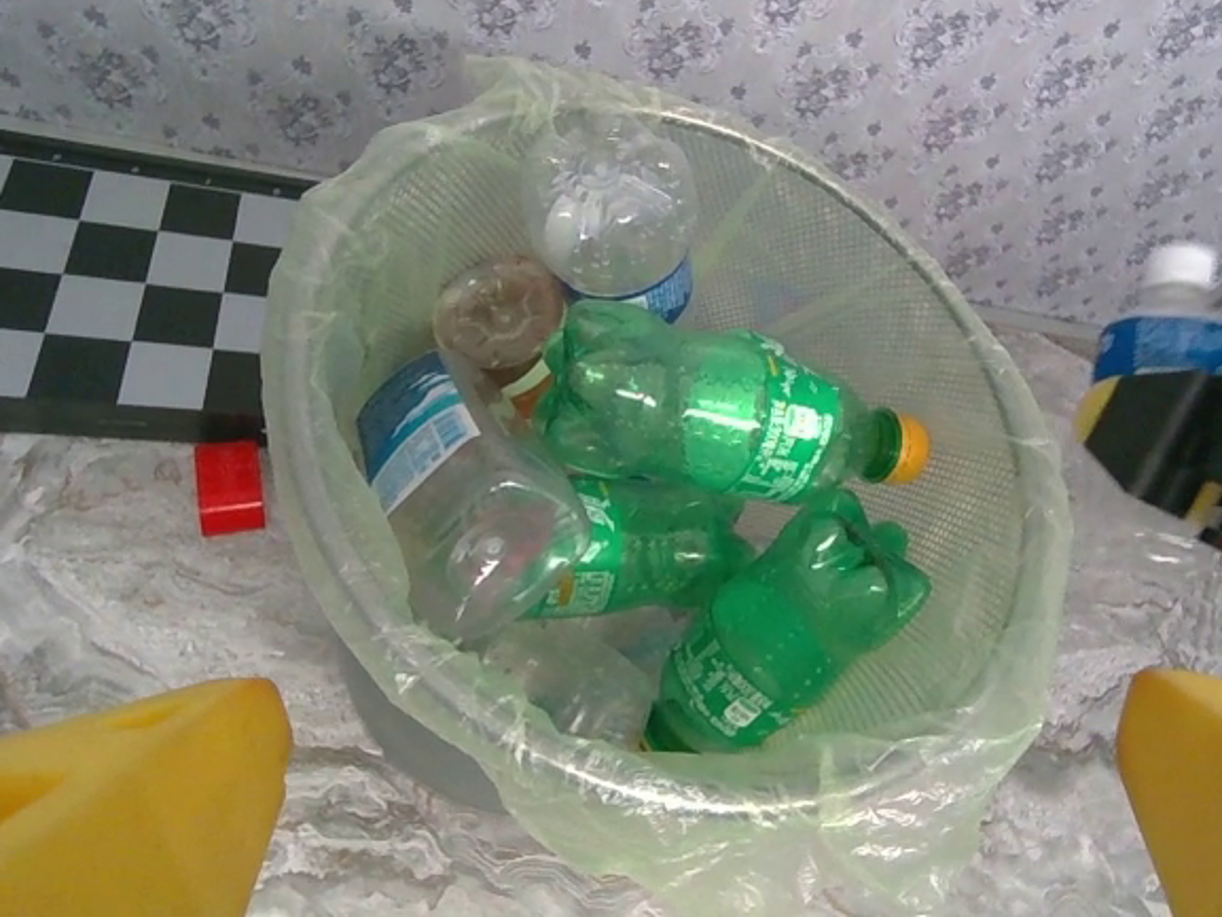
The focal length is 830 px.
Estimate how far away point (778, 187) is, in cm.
35.9
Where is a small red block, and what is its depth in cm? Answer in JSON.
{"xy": [227, 471], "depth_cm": 46.1}
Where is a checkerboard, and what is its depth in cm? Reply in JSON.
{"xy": [134, 259], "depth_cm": 47.7}
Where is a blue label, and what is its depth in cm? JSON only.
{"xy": [1136, 344], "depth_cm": 38.8}
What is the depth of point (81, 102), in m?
0.553
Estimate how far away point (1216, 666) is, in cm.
69.2
